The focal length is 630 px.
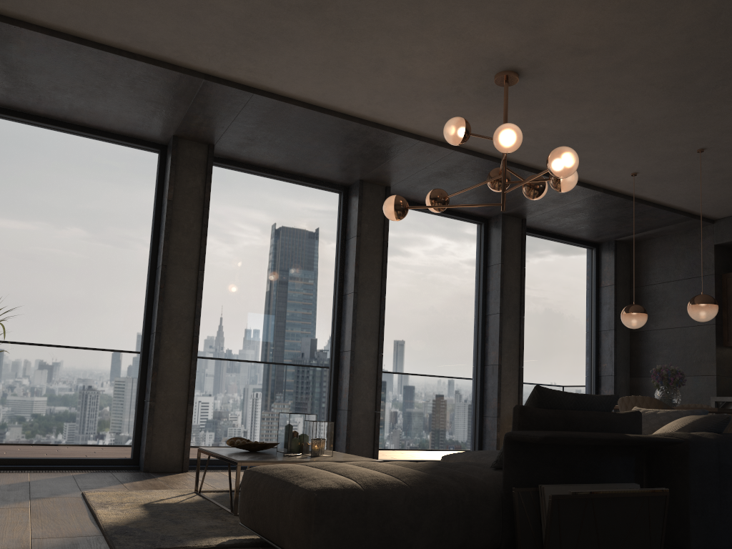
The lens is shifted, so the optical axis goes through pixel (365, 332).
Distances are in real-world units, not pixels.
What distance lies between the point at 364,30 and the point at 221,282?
2888 mm

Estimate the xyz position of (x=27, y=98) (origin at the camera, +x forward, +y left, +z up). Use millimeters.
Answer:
(5148, 2760, 1909)

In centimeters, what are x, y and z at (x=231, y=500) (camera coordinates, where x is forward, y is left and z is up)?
(353, 75, -94)

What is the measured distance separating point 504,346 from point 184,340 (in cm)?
368

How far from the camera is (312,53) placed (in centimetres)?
438

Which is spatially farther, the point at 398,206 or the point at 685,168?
the point at 685,168

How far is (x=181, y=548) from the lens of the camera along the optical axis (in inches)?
106

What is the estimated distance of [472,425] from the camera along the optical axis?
7407 mm

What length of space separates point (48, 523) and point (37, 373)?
2595 millimetres

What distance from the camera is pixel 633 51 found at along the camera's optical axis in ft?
13.6

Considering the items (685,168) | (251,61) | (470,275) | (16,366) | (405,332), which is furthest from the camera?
(470,275)

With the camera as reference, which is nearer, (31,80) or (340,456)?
(340,456)

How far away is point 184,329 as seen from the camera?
566 centimetres

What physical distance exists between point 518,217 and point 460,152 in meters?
2.10

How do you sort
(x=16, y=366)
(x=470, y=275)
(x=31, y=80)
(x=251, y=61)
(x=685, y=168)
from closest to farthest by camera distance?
(x=251, y=61), (x=31, y=80), (x=16, y=366), (x=685, y=168), (x=470, y=275)

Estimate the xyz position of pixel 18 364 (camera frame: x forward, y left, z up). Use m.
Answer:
(5.27, 2.90, -0.27)

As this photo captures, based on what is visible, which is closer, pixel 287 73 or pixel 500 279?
pixel 287 73

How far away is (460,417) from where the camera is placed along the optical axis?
7.34 meters

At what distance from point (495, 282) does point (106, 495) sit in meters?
5.02

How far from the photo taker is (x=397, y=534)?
2.40 meters

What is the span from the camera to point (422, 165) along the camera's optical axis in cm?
615

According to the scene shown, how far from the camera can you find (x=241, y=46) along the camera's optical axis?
4.33 meters

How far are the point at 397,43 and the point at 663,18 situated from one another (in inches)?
64.3
